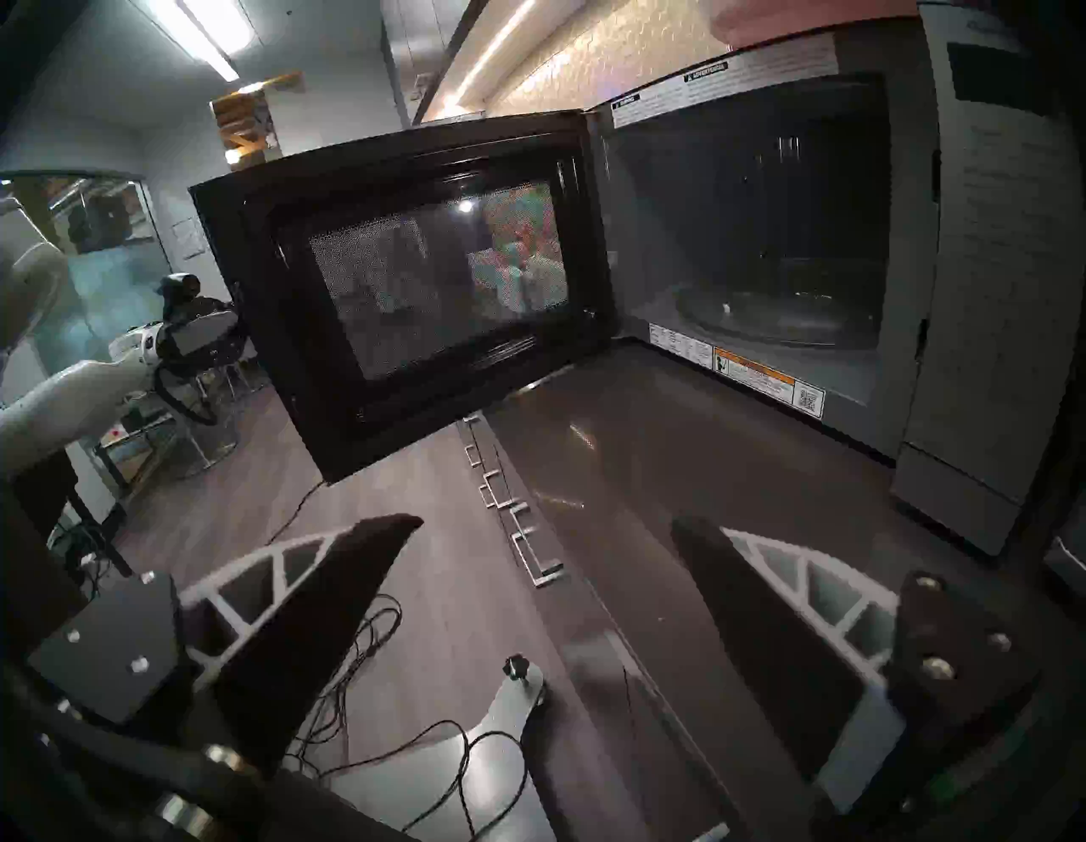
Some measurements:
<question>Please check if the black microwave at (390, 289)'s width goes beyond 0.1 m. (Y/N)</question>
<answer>Y</answer>
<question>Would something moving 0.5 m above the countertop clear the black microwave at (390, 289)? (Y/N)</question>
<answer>Y</answer>
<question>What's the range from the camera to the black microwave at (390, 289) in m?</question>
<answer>0.406 m</answer>
